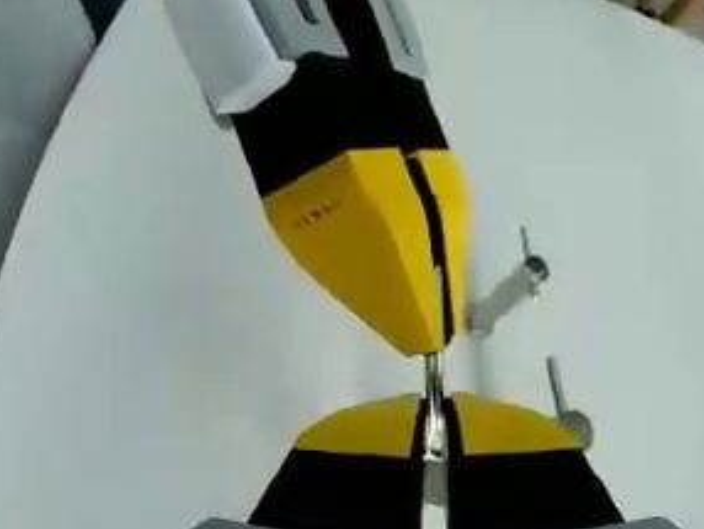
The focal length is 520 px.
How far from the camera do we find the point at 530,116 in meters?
0.369

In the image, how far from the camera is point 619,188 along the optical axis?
1.167 ft

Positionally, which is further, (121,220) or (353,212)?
(121,220)

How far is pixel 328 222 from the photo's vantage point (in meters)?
0.102

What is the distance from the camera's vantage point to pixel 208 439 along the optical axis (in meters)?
0.212

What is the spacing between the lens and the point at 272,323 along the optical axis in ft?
0.803

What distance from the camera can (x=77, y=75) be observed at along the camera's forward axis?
0.289m

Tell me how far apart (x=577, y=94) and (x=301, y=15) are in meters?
0.378

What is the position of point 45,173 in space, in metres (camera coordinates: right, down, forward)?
(-0.167, -0.041, 0.245)

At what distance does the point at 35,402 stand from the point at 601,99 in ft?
1.541

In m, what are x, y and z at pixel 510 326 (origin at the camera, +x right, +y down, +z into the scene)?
(0.085, 0.036, 0.276)

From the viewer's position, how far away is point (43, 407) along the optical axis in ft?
0.639

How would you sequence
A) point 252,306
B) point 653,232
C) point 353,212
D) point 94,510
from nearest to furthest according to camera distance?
point 353,212 → point 94,510 → point 252,306 → point 653,232

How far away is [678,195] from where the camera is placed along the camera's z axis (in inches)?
14.72

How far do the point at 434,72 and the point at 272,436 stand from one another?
10.92 inches

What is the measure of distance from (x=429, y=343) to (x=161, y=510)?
153 millimetres

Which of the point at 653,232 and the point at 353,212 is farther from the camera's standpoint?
the point at 653,232
